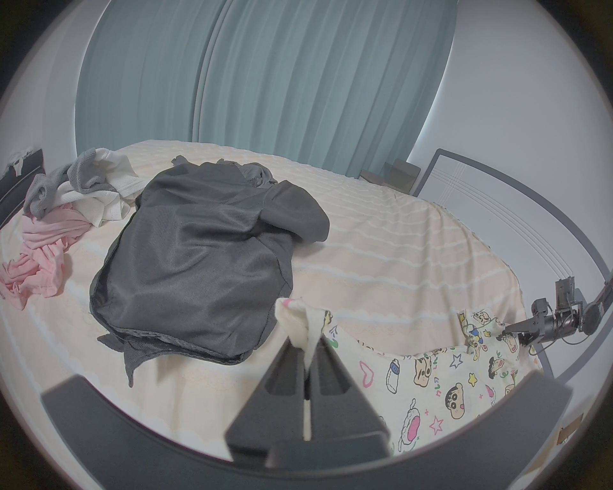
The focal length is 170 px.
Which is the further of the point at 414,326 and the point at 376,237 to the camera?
the point at 376,237

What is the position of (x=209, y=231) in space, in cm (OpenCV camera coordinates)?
(-8.6, -1.2, 13.4)

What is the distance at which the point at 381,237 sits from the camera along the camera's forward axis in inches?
16.53

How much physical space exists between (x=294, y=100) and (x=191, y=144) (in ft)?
2.416

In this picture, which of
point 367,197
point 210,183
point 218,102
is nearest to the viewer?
point 210,183

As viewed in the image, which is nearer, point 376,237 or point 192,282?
point 192,282

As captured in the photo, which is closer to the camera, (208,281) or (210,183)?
(208,281)

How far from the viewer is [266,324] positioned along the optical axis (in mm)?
127

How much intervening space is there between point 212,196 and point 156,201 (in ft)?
0.314

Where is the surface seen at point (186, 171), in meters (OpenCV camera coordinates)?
(-0.207, -0.129, 0.234)

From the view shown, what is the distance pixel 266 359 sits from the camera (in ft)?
0.449

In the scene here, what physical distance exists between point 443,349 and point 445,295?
0.507 ft

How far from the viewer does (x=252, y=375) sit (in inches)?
4.75

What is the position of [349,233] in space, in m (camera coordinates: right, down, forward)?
(0.103, -0.029, 0.384)

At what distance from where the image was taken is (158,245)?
104 mm

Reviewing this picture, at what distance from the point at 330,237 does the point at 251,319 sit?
256 mm

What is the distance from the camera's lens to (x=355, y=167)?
1.313m

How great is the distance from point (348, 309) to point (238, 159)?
0.719 metres

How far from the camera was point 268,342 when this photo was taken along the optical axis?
0.150 metres

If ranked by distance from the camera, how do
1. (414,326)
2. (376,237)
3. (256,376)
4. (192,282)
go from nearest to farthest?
(192,282) → (256,376) → (414,326) → (376,237)

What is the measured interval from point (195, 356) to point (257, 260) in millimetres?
96

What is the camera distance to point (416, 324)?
212 millimetres

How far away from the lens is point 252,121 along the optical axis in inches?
38.00
